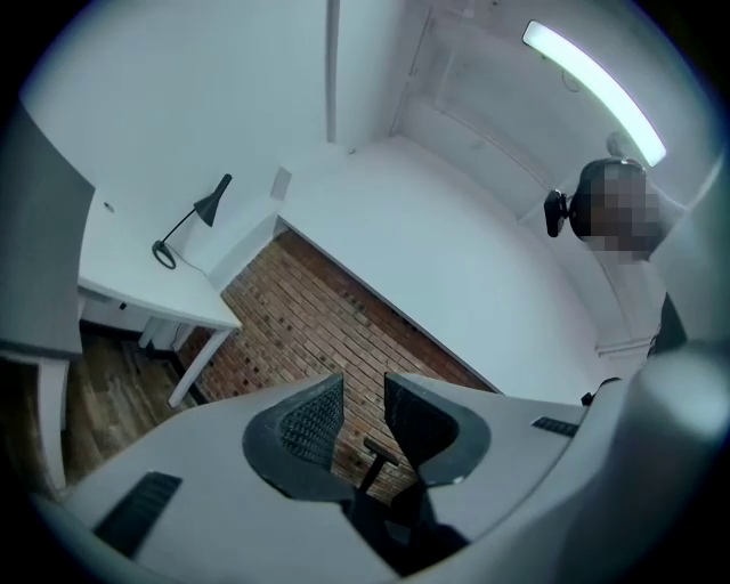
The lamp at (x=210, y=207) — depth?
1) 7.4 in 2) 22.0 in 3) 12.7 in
2
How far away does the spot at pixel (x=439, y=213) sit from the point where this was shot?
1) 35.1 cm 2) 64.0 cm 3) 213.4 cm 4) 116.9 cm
4
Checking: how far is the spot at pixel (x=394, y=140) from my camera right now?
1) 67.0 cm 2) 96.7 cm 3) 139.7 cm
3
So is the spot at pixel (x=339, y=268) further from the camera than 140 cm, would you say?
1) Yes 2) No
2
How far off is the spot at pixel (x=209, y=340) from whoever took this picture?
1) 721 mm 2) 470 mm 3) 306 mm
1
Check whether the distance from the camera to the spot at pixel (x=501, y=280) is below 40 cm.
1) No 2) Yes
1
